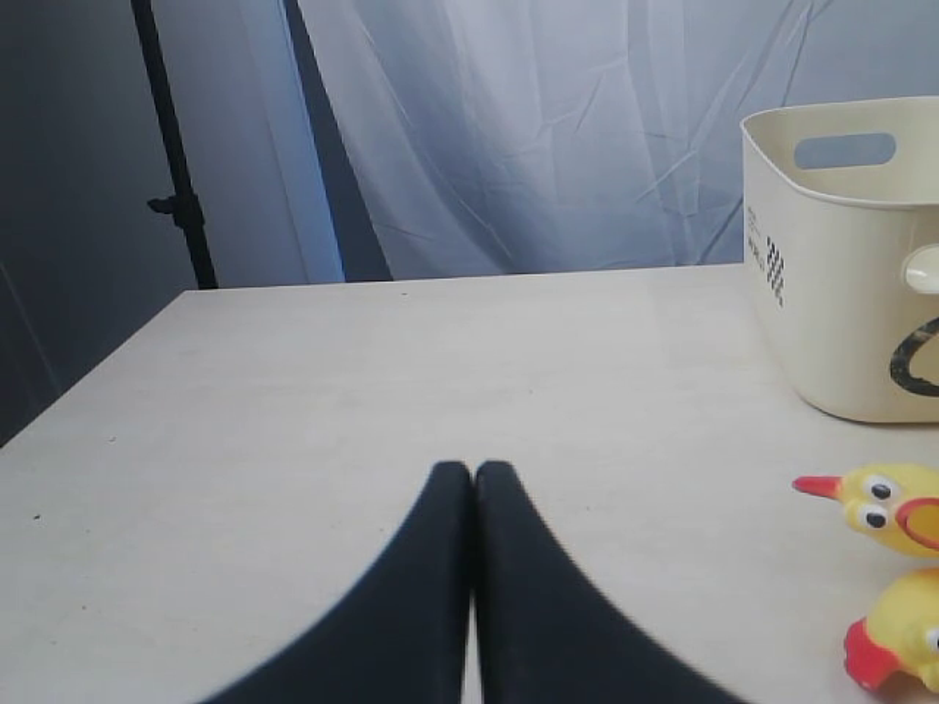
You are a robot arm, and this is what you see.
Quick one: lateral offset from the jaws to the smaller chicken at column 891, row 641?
163 millimetres to the right.

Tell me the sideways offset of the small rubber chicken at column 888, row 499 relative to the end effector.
162 millimetres to the right.

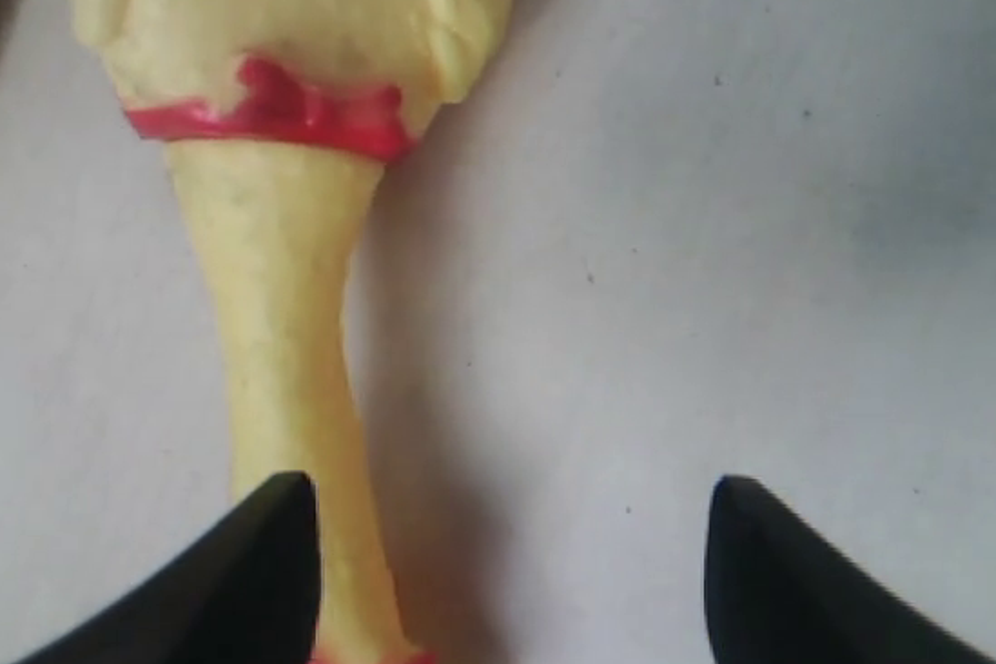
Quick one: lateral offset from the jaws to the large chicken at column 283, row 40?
37 millimetres to the left.

